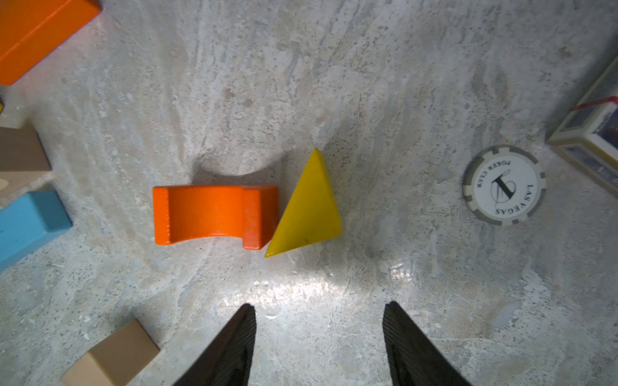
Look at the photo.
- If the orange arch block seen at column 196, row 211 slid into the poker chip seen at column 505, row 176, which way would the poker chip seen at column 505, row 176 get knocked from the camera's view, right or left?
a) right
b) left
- a) right
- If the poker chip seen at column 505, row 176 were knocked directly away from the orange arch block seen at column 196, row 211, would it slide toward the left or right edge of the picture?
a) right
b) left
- a) right
